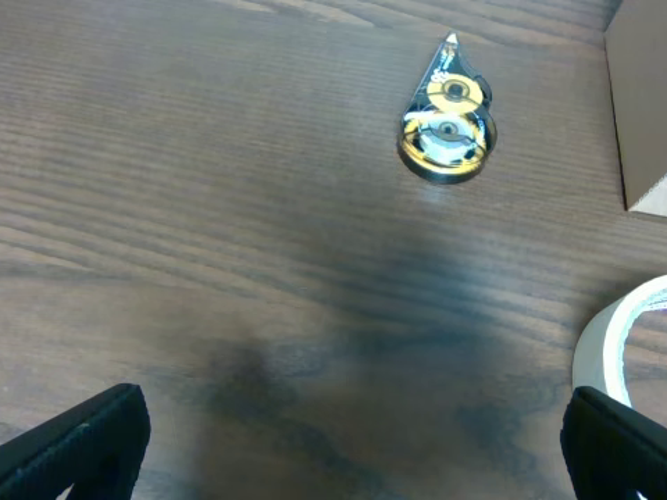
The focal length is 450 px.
Would you say point (254, 286) sits under 9 centimeters away from the camera? Answer yes or no.
no
Would you say point (273, 289) sits under 30 centimeters away from the camera? Answer yes or no.
yes
Would you say point (309, 295) sits under 45 centimeters away from the camera? Answer yes or no.
yes
